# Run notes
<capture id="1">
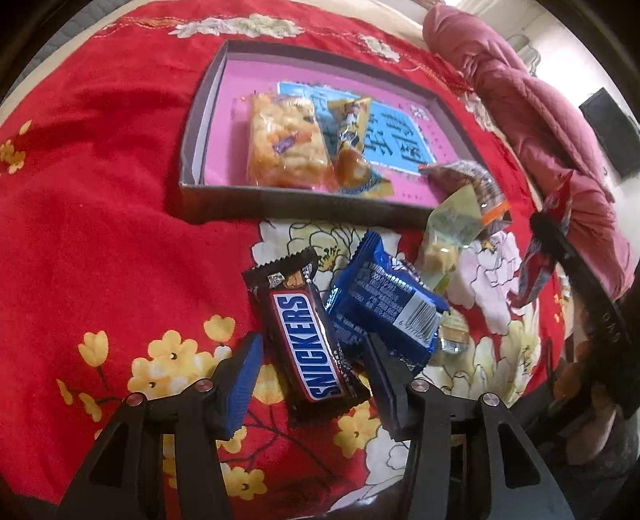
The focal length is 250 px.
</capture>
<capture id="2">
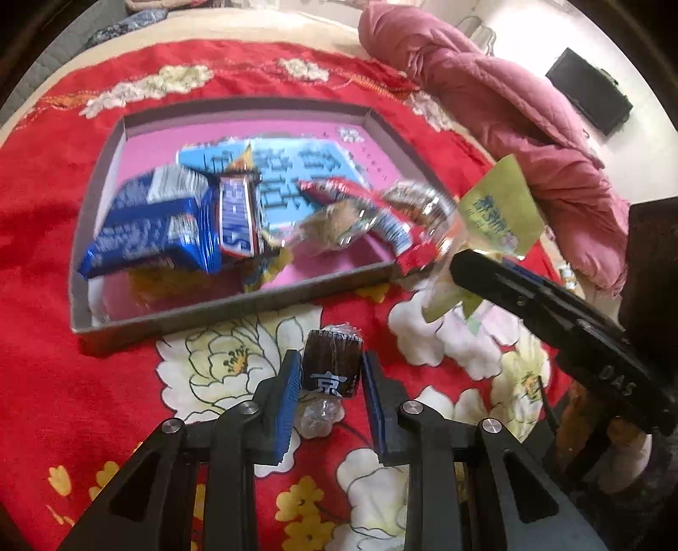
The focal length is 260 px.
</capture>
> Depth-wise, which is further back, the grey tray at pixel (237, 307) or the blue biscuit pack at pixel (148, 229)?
The grey tray.
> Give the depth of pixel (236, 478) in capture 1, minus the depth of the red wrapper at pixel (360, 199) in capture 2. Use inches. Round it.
-3 in.
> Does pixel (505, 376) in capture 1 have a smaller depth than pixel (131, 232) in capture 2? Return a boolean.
False
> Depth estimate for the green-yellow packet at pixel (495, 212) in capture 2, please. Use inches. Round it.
4 in.
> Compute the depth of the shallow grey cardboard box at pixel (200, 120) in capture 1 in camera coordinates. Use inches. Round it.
5 in.
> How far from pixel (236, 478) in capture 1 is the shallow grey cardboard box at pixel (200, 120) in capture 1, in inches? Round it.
8 in.
